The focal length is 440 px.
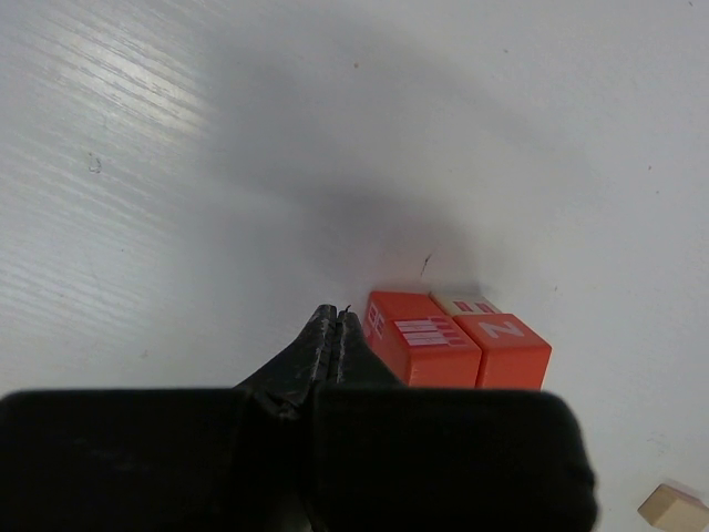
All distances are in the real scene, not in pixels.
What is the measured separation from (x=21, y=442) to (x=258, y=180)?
15.2 cm

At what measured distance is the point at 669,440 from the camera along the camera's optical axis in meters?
0.315

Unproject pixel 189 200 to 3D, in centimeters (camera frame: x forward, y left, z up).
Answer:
(17.1, 6.5, 2.8)

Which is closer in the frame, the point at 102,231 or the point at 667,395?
the point at 102,231

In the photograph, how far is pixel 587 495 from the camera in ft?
0.096

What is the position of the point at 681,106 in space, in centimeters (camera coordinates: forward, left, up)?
(21.3, -16.2, 8.1)

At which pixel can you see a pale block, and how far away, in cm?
[465,302], 21.1 cm

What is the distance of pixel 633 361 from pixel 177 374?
0.268 m

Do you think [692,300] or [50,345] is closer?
[50,345]

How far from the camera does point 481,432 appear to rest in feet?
0.104

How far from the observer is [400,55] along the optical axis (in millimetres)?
171

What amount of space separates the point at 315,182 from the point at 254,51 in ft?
0.174

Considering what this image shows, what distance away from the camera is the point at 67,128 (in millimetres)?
151

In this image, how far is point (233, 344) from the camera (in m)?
0.198

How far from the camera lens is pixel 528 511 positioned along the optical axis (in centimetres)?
2.9

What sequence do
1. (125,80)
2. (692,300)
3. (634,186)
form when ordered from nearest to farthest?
(125,80) → (634,186) → (692,300)

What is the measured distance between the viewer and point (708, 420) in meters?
0.318
